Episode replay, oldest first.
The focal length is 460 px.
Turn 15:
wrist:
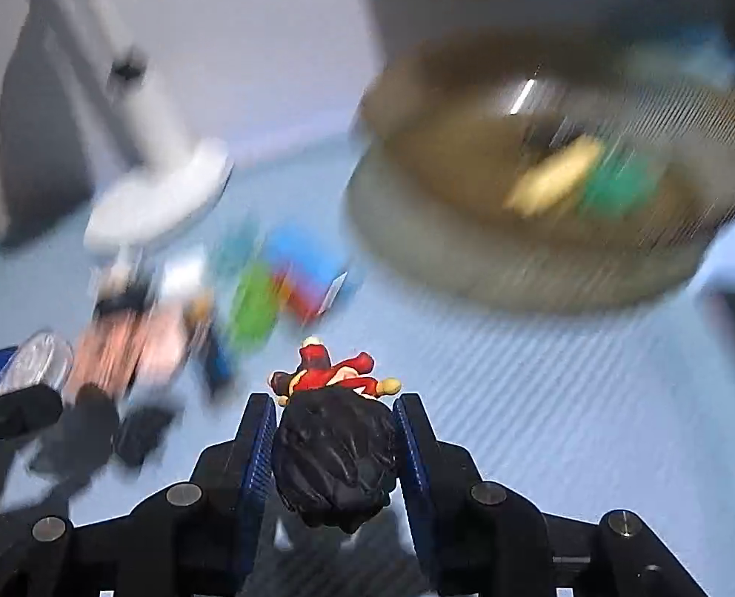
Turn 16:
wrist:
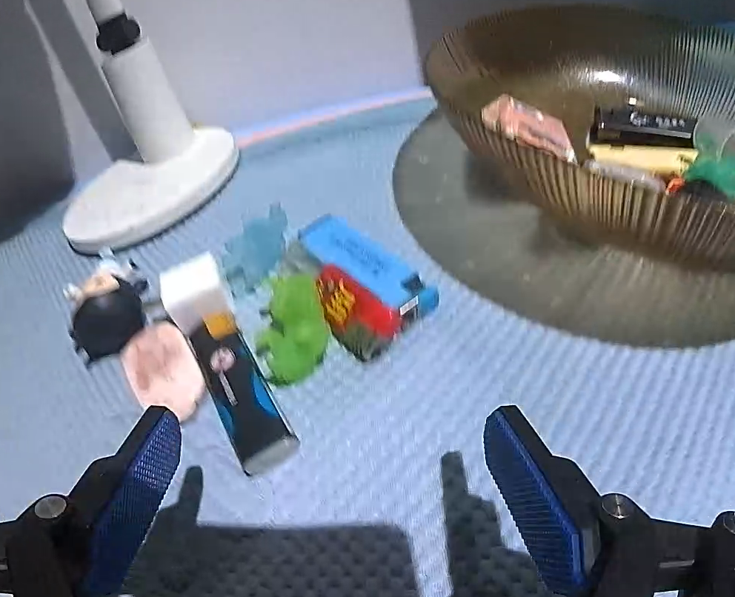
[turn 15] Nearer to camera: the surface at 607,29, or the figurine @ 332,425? the figurine @ 332,425
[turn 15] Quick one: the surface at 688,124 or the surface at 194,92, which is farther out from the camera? the surface at 194,92
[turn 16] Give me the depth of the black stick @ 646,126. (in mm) roughly 243 millimeters
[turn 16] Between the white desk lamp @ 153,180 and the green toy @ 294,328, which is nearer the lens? the green toy
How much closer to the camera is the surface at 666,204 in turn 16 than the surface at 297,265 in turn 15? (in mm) 158 millimeters
